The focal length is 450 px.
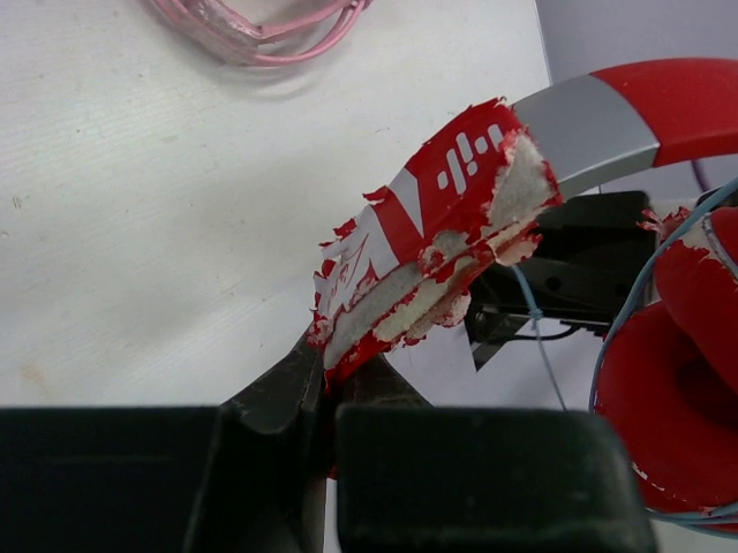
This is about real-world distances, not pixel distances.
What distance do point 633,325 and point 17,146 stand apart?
332mm

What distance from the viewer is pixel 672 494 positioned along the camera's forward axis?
14.3 cm

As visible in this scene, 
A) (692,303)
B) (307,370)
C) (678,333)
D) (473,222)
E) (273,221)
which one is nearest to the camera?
(473,222)

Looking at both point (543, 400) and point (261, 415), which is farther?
point (543, 400)

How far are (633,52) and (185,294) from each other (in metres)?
0.659

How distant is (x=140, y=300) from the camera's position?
12.35 inches

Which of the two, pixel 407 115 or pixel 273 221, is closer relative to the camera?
pixel 273 221

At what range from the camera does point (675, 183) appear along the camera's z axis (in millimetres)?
666

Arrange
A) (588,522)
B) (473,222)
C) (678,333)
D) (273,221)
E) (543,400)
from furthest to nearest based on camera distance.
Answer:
(543,400) → (273,221) → (678,333) → (473,222) → (588,522)

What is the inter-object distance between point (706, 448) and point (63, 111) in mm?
359

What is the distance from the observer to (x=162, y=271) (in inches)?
12.67

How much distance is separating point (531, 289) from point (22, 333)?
0.304 metres

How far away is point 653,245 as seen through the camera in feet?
0.747

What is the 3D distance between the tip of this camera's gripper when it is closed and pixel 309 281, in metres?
0.256

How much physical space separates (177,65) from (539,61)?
508 millimetres

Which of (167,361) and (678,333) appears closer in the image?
(678,333)

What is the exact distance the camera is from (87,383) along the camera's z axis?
29.5 centimetres

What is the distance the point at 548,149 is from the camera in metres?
0.067

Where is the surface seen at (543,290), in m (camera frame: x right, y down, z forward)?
(0.102, 0.006, 0.250)

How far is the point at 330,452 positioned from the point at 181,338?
0.260 metres

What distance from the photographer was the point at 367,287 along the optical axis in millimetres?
83

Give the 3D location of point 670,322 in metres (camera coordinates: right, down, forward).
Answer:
(0.103, 0.014, 0.149)

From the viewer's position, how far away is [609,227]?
0.233 meters

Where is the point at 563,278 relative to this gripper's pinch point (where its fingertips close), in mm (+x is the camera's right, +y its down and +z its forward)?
(115, -18, 93)

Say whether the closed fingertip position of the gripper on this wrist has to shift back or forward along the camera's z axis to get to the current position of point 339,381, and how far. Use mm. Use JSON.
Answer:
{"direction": "back", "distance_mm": 51}

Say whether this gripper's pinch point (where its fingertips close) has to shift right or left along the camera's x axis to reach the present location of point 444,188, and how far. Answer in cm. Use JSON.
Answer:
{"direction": "right", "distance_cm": 1.9}

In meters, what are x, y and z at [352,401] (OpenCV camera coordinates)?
(-0.001, 0.022, 0.084)
